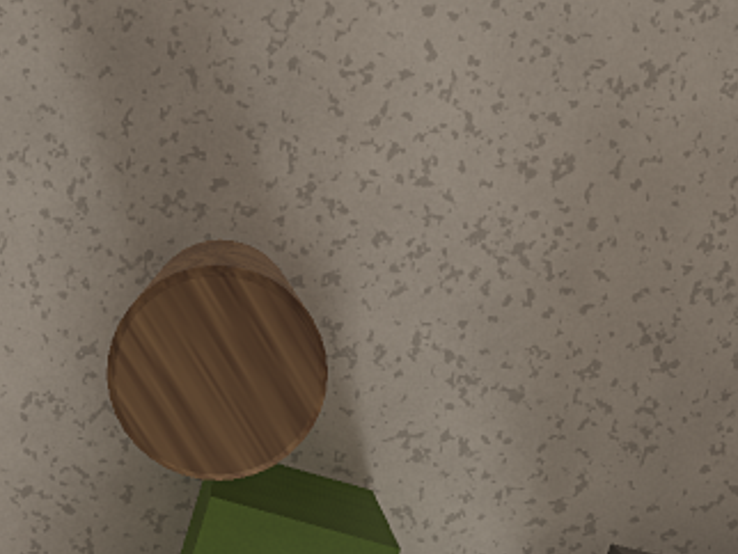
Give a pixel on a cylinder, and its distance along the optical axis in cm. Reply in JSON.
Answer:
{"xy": [218, 365], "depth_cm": 9.9}

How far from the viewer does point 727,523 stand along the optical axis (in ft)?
0.586

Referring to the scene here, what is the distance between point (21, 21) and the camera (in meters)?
0.142

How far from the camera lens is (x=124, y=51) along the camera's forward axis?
0.146 m

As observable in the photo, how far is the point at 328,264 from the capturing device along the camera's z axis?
15.7 centimetres

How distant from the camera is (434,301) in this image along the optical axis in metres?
0.162

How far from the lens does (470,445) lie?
167mm

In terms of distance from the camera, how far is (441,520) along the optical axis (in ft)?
0.550

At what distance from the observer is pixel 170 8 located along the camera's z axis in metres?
0.146

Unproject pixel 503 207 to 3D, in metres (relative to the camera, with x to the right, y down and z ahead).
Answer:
(0.026, -0.013, 0.162)

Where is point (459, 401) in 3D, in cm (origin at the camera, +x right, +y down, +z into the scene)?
(1.8, 2.6, 16.5)
